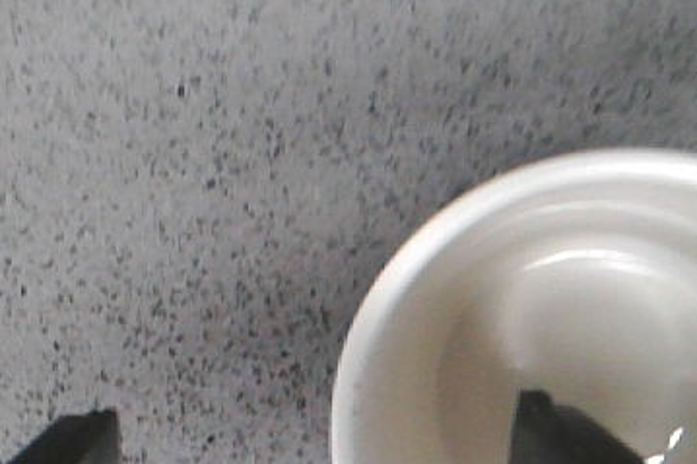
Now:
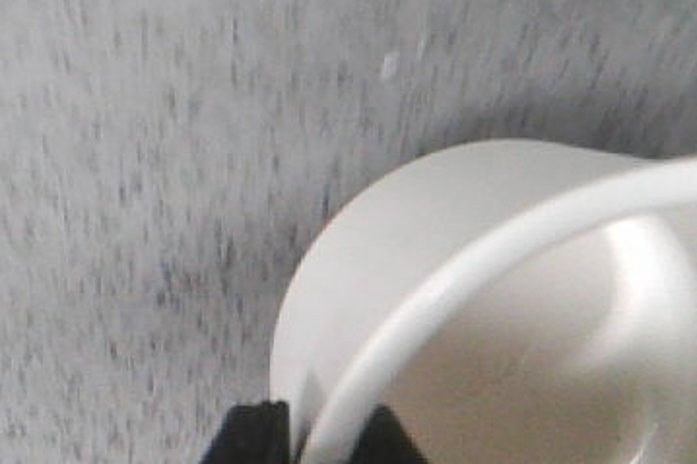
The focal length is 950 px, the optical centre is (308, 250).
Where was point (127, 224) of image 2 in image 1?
[187, 105]
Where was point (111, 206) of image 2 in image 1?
[174, 88]
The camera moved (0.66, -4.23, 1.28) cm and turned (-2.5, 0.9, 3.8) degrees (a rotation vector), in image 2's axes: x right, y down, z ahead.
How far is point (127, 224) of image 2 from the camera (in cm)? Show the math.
Match in image 1: (187, 105)
Lens distortion: small
Without the rotation = (187, 105) rotated by (2.5, -0.9, -3.8) degrees = (160, 71)
Disparity in y = 71 - 224 = -153 px
Pixels from centre = 71 - 250 = -179 px
Depth = (focal length * move down - pixels from centre * move ahead) / disparity = (950 * (-4.23) - (-179) * 1.28) / (-153) = (-4018.5 - (-229.12)) / (-153) = -3789.38 / (-153) = 24.8 cm
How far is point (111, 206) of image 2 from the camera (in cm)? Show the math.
Match in image 1: (174, 88)
Lens distortion: small
Without the rotation = (174, 88) rotated by (2.5, -0.9, -3.8) degrees = (146, 54)
Disparity in y = 54 - 206 = -152 px
Pixels from centre = 54 - 250 = -196 px
Depth = (focal length * move down - pixels from centre * move ahead) / disparity = (950 * (-4.23) - (-196) * 1.28) / (-152) = (-4018.5 - (-250.88)) / (-152) = -3767.62 / (-152) = 24.8 cm
